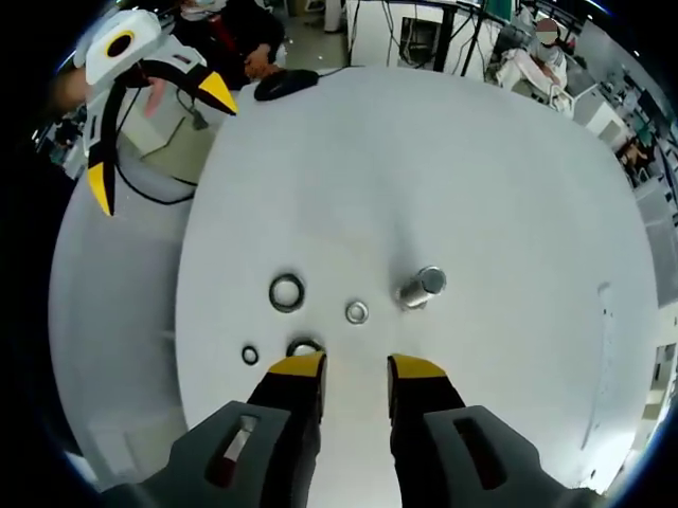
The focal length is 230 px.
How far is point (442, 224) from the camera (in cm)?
20.7
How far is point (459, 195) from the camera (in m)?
0.22
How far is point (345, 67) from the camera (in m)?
0.31
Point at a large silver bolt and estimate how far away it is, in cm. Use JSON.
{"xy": [427, 285], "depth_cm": 12.4}
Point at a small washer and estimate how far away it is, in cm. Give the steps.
Location: (288, 277)
Edges: (287, 273), (287, 312)
Apparent size = 312 − 273 = 39 px
Real size ≈ 3.5 cm
Distance = focal length × real size ÷ apparent size = 230 × 3.5 ÷ 39 = 20.6 cm
